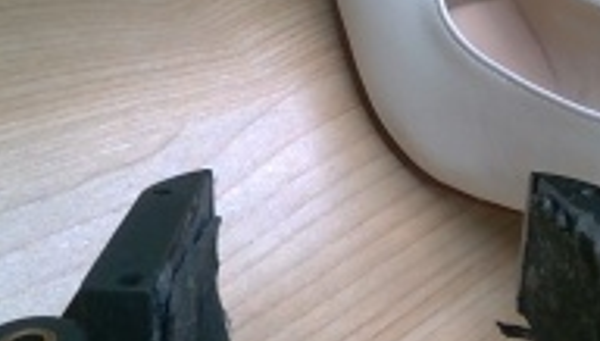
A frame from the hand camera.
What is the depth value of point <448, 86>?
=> The depth is 18 cm.
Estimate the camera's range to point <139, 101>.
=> Maybe 18 cm.
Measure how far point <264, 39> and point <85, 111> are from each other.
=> About 6 cm apart.
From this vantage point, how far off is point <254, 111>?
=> Looks like 19 cm.
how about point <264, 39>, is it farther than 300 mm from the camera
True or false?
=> False
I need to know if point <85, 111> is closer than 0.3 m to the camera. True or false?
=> True
